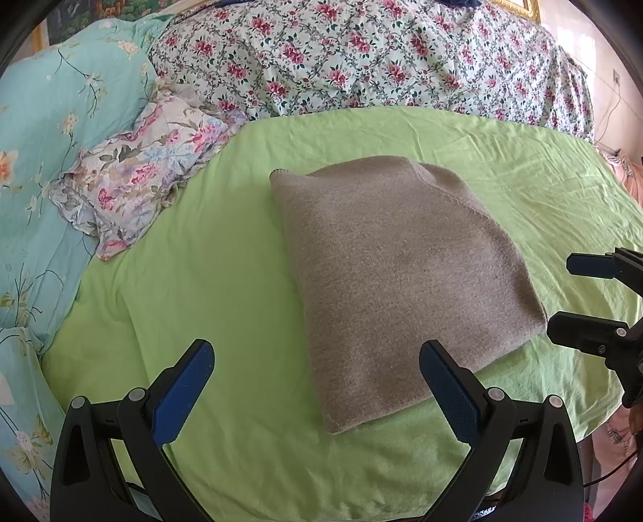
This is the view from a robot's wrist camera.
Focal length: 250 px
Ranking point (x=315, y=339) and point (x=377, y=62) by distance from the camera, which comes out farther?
The more distant is point (x=377, y=62).

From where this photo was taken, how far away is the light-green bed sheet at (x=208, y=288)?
26.9 cm or so.

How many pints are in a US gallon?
Eight pints

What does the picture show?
A folded brown cloth lies on a light green sheet, with floral fabrics around it and black gripper jaws in the foreground.

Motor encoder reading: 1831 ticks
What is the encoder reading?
The encoder reads 1831 ticks.

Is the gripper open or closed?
The gripper is open.

